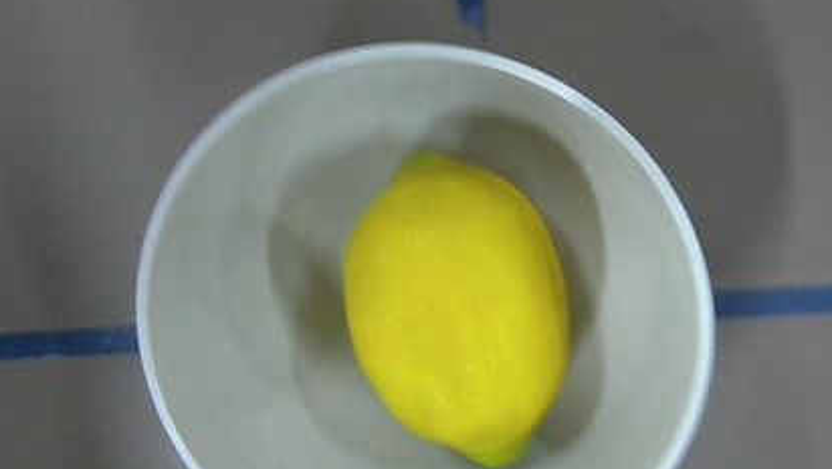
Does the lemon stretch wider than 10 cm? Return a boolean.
false
